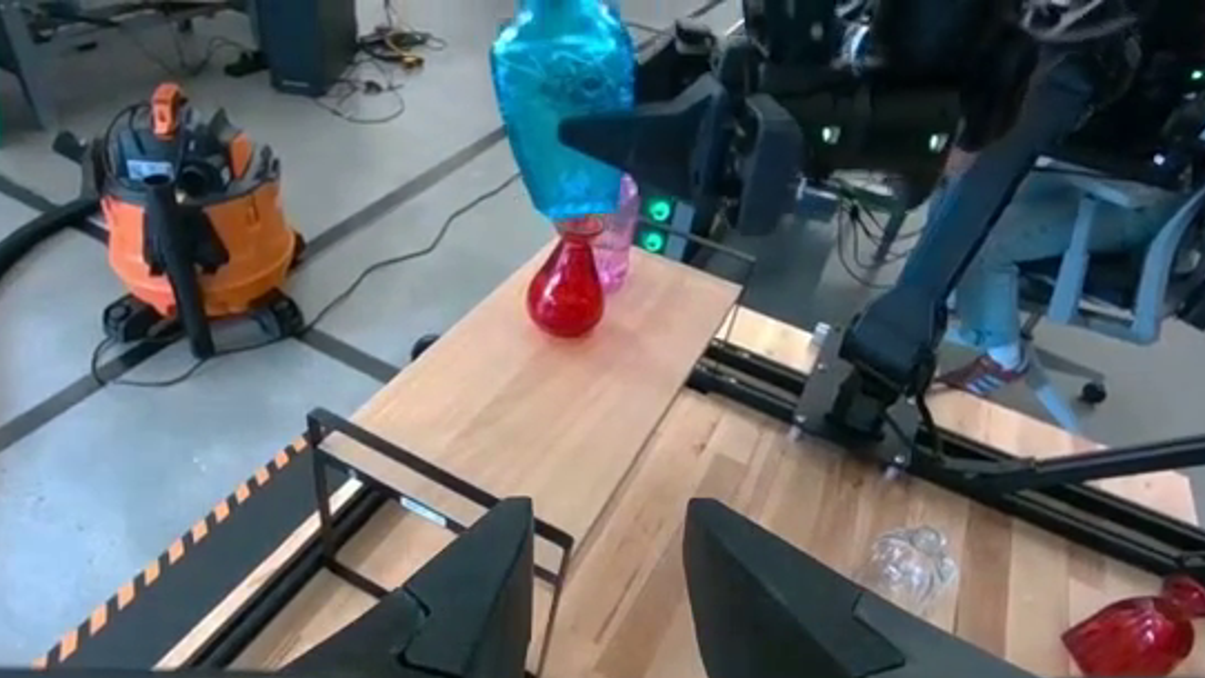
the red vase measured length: 8.7 cm.
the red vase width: 6.2 cm.
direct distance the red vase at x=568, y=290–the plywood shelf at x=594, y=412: 11.4 cm.
